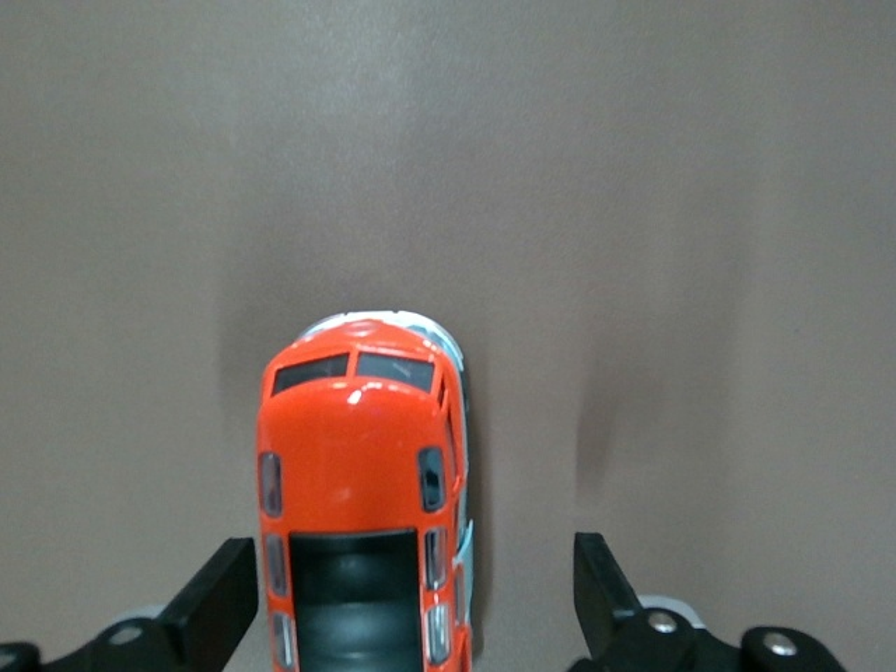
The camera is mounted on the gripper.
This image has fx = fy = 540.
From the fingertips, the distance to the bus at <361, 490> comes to 6.1 cm.
